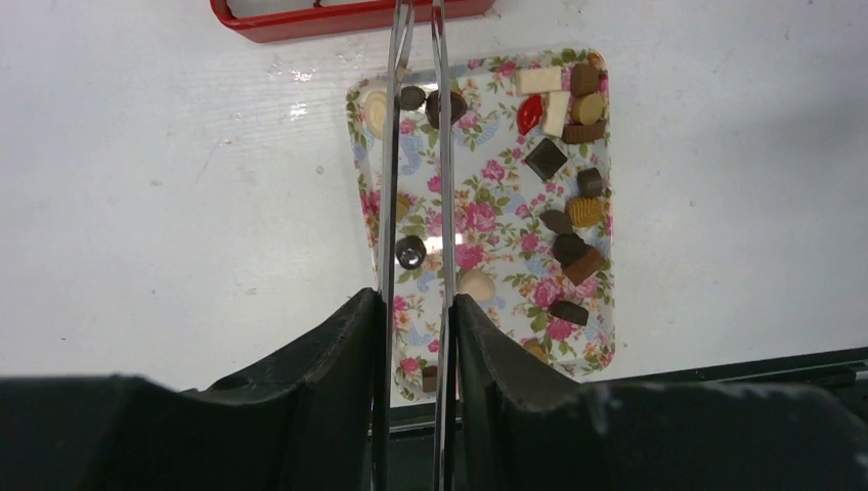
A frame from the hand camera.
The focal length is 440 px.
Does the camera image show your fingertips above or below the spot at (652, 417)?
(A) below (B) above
B

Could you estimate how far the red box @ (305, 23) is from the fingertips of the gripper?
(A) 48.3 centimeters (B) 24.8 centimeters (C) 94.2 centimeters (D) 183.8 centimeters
B

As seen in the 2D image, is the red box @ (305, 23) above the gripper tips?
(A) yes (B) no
A

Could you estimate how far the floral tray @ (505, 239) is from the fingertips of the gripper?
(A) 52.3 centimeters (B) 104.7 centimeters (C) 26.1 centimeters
C

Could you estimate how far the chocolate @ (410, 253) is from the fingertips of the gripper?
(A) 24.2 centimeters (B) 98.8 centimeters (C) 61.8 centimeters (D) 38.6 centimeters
A

